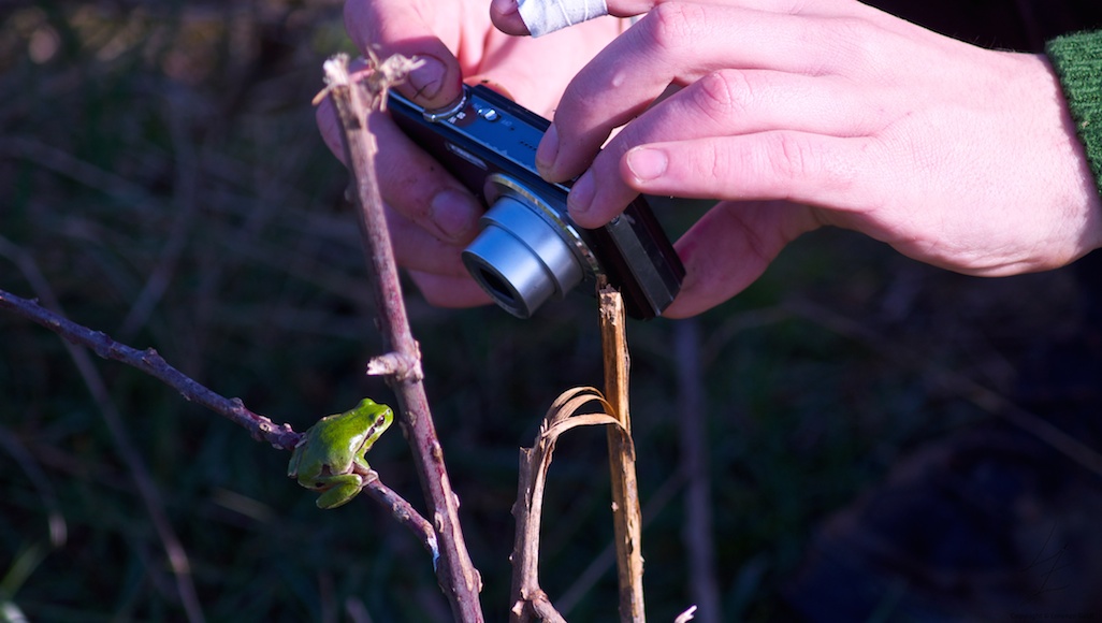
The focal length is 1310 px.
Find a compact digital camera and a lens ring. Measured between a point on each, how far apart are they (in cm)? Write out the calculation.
Compact digital camera: at (536, 212), depth ≈ 36.6 cm
Lens ring: at (546, 214), depth ≈ 36.5 cm
Difference in the image plane ≈ 0.3 cm
Depth difference = 36.6 − 36.5 = 0.1 cm
Total distance = √(difference in the image plane² + depth difference²) = √(0.3² + 0.1²) = 0.3 cm
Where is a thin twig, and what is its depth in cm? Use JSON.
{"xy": [622, 458], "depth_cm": 31.3}
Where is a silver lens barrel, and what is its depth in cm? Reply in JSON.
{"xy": [524, 250], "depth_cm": 36.0}
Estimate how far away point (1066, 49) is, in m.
0.391
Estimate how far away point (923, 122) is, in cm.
36.2
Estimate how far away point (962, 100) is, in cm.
37.1
